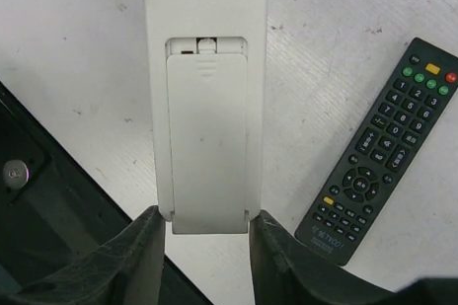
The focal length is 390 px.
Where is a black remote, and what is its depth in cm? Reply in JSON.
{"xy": [427, 76], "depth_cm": 29.3}
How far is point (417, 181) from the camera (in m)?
0.312
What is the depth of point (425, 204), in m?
0.311
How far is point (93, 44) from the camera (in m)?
0.366
